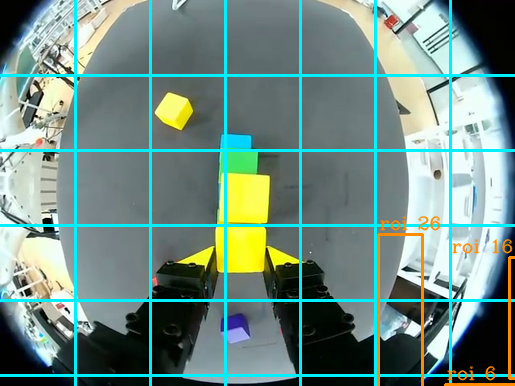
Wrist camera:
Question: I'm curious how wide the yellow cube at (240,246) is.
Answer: 30 millimeters

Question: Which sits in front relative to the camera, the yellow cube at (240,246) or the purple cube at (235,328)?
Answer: The yellow cube

